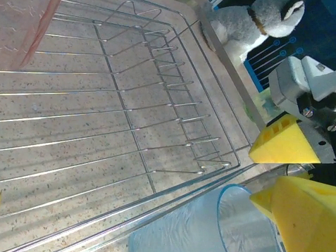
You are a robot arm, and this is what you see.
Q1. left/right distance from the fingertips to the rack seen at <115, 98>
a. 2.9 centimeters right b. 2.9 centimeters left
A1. b.

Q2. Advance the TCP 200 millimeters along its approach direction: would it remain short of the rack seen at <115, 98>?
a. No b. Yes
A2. b.

